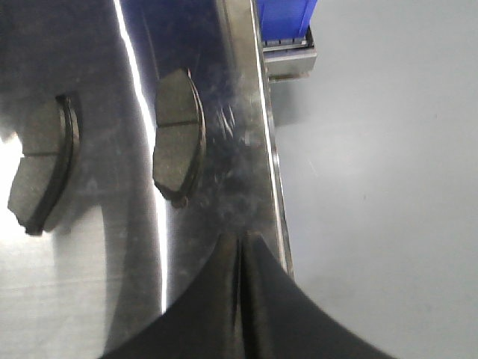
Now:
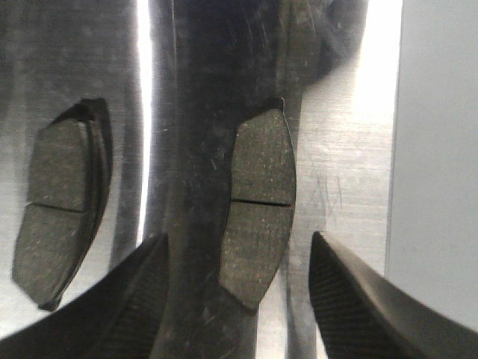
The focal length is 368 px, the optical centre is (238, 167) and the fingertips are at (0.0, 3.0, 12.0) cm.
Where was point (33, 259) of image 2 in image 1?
[23, 189]
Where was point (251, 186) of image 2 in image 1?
[169, 114]
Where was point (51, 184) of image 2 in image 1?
[38, 139]
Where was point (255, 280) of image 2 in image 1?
[176, 172]
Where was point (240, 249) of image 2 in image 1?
[165, 154]
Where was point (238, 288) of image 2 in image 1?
[166, 179]
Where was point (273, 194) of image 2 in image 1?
[183, 116]
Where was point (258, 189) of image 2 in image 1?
[173, 115]
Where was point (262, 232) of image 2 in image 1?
[178, 140]
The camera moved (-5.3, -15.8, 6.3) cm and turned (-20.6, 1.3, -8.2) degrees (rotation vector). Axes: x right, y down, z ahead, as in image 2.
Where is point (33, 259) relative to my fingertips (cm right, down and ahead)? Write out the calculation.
Same point in image 1: (23, 189)
Lens distortion: small
Corrected for the turn = (23, 189) rotated by (20.6, -1.3, 8.2) degrees = (7, 18)
Disparity in y = 18 - 259 = -241 px
Pixels from centre = 18 - 167 = -149 px
Depth = (focal length * move down - pixels from centre * move ahead) / disparity = (368 * (-15.8) - (-149) * 6.3) / (-241) = (-5814.4 - (-938.7)) / (-241) = -4875.7 / (-241) = 20.2 cm
Right of the camera: about -11.1 cm
Down from the camera: about 5.0 cm
Offset = (right, down, depth) - fingertips = (-11.1, 5.0, 20.2) - (0.0, 3.0, 12.0) = (-11.1, 2.0, 8.2) cm
Would the fingertips close on that exact spot? no
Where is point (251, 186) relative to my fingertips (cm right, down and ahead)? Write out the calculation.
Same point in image 1: (169, 114)
Lens distortion: small
Corrected for the turn = (169, 114) rotated by (20.6, -1.3, 8.2) degrees = (170, -47)
Disparity in y = -47 - 186 = -233 px
Pixels from centre = -47 - 167 = -214 px
Depth = (focal length * move down - pixels from centre * move ahead) / disparity = (368 * (-15.8) - (-214) * 6.3) / (-233) = (-5814.4 - (-1348.2)) / (-233) = -4466.2 / (-233) = 19.2 cm
Right of the camera = (x - centre x) * depth / focal length = (251 - 238) * 19.2 / 368 = 0.7 cm
Down from the camera = (y - centre y) * depth / focal length = (186 - 167) * 19.2 / 368 = 1.0 cm
Offset = (right, down, depth) - fingertips = (0.7, 1.0, 19.2) - (0.0, 3.0, 12.0) = (0.7, -2.0, 7.2) cm
Would the fingertips close on that exact spot? no
